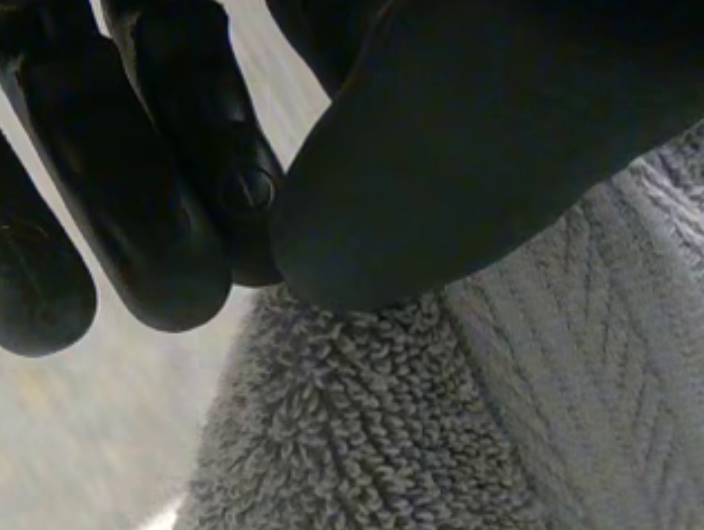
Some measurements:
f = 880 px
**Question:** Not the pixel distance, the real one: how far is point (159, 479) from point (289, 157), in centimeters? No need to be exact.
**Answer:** 29 cm.

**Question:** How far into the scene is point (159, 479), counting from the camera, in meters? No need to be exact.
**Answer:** 0.72 m.

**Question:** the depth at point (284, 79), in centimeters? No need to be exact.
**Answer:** 74 cm.

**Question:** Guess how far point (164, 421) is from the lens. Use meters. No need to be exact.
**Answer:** 0.72 m.

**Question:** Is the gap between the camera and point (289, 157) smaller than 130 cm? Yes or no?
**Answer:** Yes.

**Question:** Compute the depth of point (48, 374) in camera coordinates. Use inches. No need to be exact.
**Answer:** 27 in.

